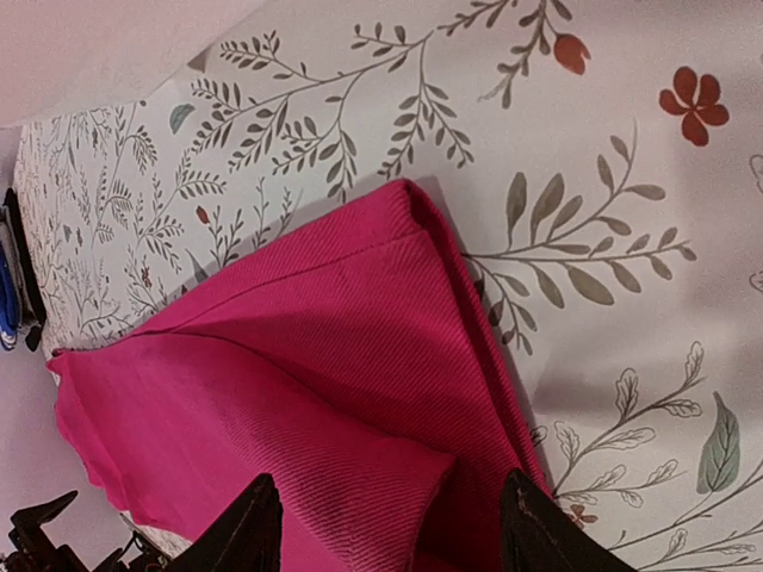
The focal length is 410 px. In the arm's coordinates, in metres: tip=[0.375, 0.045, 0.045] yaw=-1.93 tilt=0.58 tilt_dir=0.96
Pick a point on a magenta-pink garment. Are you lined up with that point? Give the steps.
Magenta-pink garment: pixel (335, 366)
Going straight down, the gripper lands at: (440, 430)
Offset right in the image ≈ -0.040 m
Offset up in the image ≈ 0.012 m
Image right, in the arm's axes = (cos(yaw), sin(yaw)) = (cos(-1.93), sin(-1.93)) = (-0.352, -0.936)
Image up, in the arm's axes = (-sin(yaw), cos(yaw)) = (0.936, -0.352)
Move = offset right × image right + offset up × image up = -0.040 × (-0.352, -0.936) + 0.012 × (0.936, -0.352) = (0.025, 0.033) m
Target = tip + move = (0.375, 0.045) + (0.025, 0.033) = (0.400, 0.078) m
Length of the move = √(0.025² + 0.033²) = 0.041 m
Lined up (within 0.02 m)? 0.041 ≥ 0.02, so no
